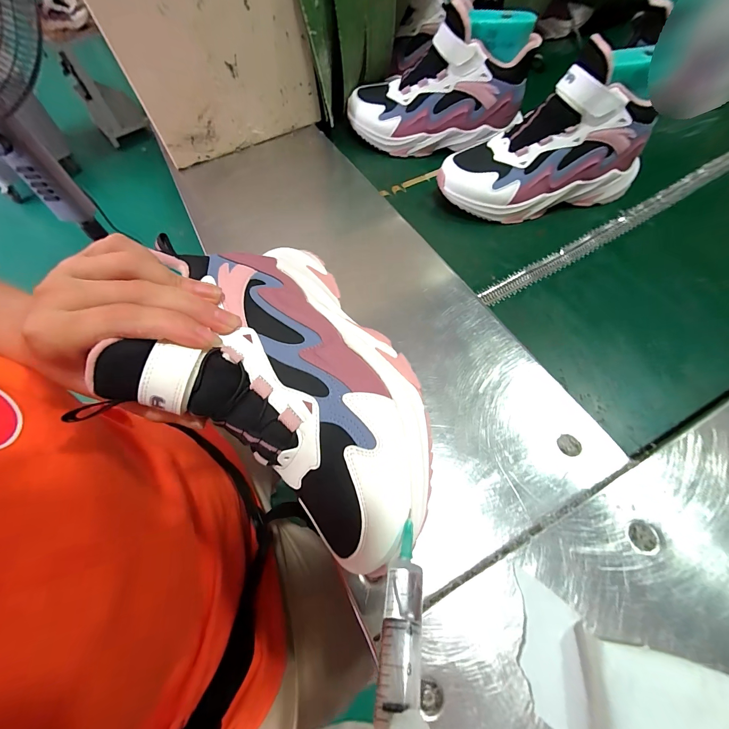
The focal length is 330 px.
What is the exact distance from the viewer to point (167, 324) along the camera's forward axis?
0.175 meters

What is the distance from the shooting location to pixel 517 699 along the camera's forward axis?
198 mm

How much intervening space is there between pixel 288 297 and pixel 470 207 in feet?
1.056

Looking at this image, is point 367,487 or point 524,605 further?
point 524,605

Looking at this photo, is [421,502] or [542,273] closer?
[421,502]

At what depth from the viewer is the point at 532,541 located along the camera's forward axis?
0.234 meters

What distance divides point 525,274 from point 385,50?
0.413 metres

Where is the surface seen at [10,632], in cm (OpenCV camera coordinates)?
(-16.0, 12.2, 14.8)

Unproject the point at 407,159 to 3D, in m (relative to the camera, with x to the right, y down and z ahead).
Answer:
(0.070, -0.331, 0.528)

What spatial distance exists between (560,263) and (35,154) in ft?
3.510

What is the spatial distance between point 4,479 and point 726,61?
36.69 inches

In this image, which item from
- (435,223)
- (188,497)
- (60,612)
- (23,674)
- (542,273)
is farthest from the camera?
(435,223)

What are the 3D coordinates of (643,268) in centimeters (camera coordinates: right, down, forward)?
(33.9, -11.7, 39.7)

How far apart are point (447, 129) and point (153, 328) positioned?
0.513m

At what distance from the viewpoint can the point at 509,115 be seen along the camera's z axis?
18.60 inches

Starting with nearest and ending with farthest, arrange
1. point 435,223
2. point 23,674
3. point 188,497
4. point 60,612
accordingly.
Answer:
point 23,674, point 60,612, point 188,497, point 435,223

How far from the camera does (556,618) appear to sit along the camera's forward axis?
21.1 centimetres

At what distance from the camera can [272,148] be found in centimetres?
51.5

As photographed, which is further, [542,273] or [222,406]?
[542,273]

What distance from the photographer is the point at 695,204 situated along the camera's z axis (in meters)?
0.438

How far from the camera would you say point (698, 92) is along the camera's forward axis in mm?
504

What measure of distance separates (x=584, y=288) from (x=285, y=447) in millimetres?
388

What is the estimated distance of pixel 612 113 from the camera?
36.4 centimetres
